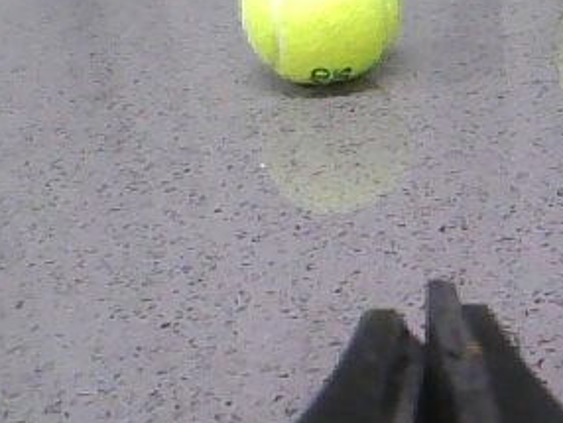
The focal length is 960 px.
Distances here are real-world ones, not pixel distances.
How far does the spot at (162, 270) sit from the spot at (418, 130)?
5.1 in

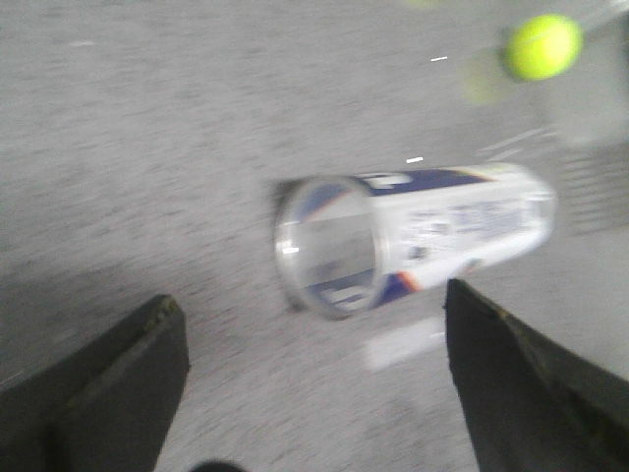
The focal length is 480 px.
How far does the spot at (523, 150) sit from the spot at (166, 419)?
19.0 in

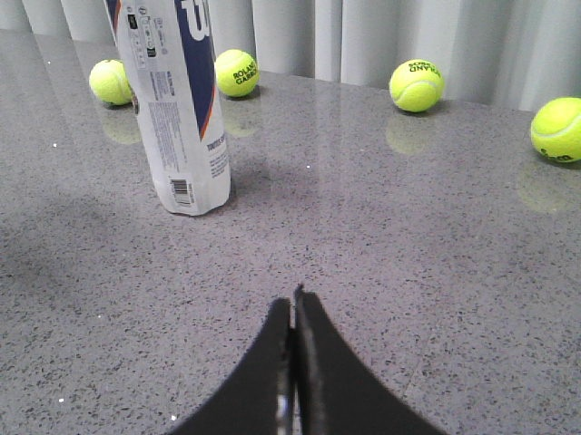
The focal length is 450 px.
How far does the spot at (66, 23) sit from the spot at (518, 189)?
39.5 in

